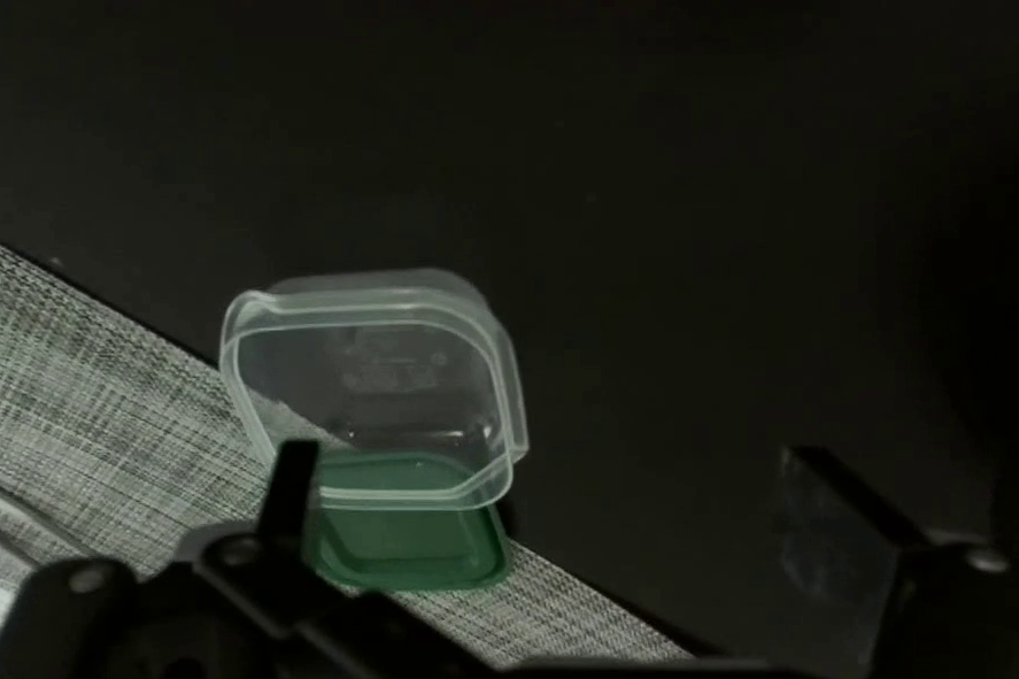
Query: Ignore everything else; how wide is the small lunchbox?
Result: 11 cm
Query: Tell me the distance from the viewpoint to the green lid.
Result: 37 cm
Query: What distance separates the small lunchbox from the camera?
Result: 29 cm
